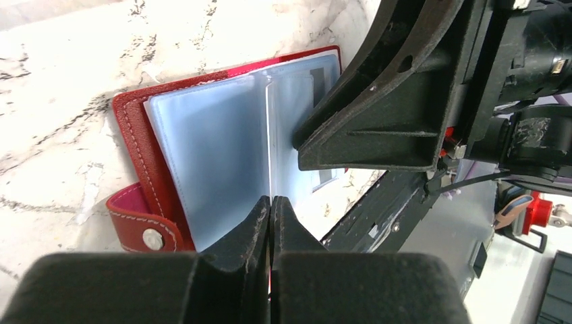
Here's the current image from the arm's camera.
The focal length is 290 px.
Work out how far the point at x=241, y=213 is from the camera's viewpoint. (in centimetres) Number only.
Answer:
17.9
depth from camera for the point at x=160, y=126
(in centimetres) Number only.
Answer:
13.0
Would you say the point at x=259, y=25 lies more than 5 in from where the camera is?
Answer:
yep
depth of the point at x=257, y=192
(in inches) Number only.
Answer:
7.3
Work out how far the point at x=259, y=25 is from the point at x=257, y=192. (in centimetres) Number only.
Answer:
10.0
